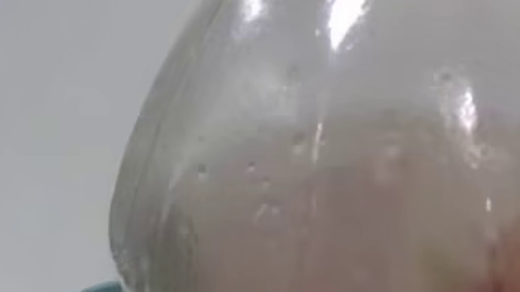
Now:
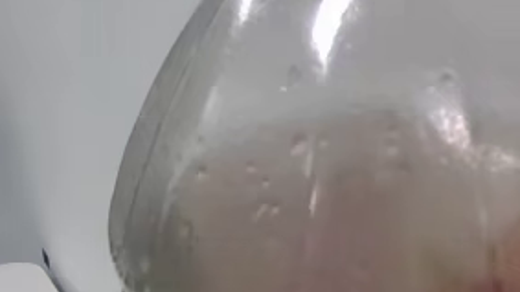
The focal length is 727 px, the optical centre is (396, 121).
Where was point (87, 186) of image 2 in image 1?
[2, 192]
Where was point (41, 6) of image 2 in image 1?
out of view
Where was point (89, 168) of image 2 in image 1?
[7, 174]
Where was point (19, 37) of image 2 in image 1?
out of view
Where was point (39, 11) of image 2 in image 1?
out of view
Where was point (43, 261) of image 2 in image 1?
out of view
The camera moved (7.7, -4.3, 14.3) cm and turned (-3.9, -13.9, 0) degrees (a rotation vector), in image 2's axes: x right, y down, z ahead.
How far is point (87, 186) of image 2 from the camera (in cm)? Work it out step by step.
Same point in image 1: (2, 192)
Lens distortion: too large to triangulate
Depth ≈ 69.6 cm
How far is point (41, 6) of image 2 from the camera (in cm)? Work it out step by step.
Same point in image 1: out of view, so can't triangulate
Depth ≈ 72.4 cm
